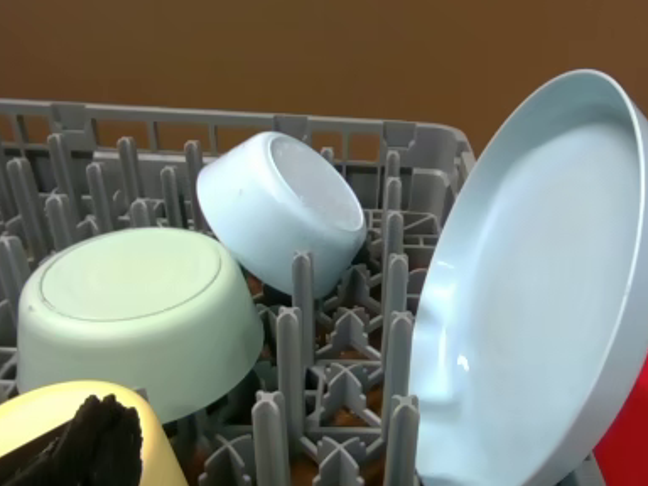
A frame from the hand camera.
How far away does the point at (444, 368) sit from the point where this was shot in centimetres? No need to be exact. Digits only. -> 29
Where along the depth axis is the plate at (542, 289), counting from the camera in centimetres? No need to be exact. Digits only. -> 23
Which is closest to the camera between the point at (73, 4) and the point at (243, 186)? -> point at (243, 186)
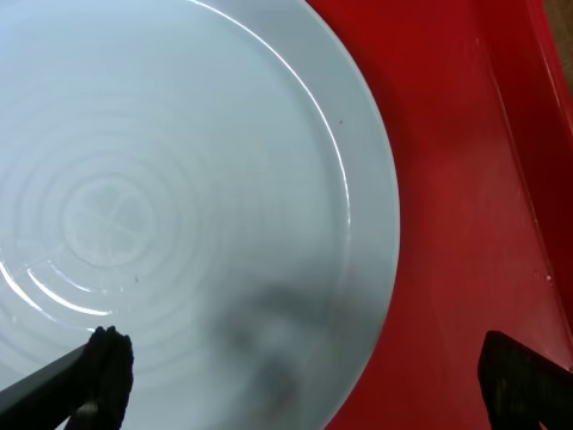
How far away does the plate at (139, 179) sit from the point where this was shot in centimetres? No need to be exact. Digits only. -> 13
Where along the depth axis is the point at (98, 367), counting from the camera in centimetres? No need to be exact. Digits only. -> 8
